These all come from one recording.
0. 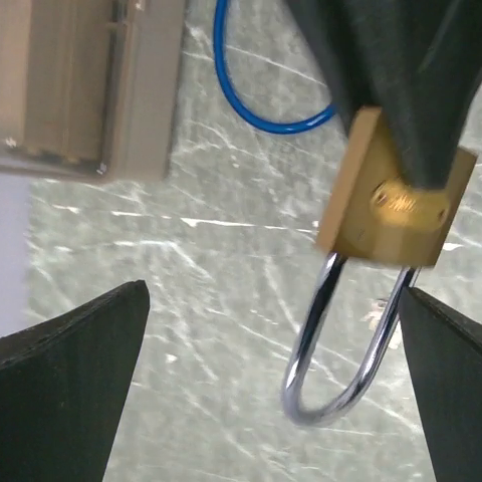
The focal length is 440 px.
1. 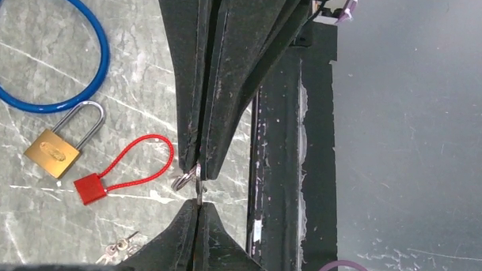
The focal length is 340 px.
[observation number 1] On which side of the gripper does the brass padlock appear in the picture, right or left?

left

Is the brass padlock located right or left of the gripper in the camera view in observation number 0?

right

